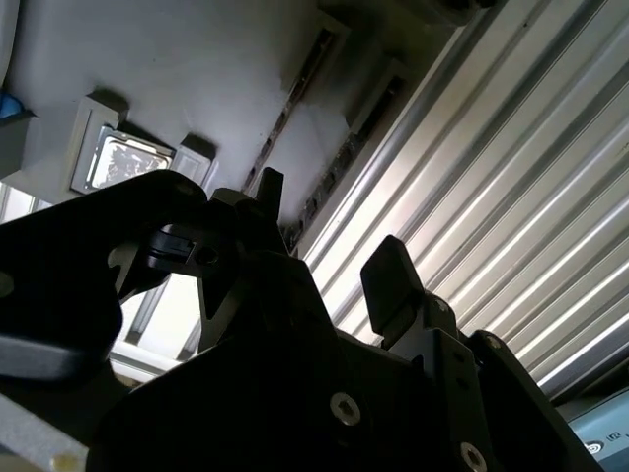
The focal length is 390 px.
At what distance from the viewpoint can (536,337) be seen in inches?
11.34

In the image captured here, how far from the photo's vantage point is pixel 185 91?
0.619 ft

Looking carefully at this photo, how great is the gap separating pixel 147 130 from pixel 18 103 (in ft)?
0.20

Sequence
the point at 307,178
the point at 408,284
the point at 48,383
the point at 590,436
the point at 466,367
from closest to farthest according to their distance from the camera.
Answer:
the point at 48,383 → the point at 466,367 → the point at 408,284 → the point at 307,178 → the point at 590,436

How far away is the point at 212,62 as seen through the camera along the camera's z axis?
0.18 meters

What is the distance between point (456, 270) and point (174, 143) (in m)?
0.19

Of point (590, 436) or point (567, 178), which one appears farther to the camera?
point (590, 436)

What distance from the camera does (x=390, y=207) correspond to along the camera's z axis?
231mm

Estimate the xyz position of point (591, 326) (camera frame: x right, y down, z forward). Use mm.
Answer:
(201, 66, 281)

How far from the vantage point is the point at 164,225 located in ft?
0.31

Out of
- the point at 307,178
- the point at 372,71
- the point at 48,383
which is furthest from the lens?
the point at 307,178

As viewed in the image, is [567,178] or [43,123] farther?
[567,178]

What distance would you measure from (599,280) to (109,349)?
29.9 cm

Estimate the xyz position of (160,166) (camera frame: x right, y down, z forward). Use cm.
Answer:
(-8.0, -3.6, 20.3)

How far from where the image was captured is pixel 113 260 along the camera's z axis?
3.19 inches

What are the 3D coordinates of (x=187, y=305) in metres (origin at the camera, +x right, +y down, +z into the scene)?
(-0.087, 0.048, 0.266)

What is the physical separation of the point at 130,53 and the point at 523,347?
0.32 meters

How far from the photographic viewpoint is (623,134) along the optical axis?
0.690 feet

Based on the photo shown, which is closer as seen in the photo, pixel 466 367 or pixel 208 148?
pixel 466 367

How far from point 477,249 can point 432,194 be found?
0.169ft

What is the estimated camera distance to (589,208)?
0.23 meters

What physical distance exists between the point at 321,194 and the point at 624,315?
0.24 metres

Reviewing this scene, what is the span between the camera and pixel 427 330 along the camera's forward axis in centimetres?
10.3
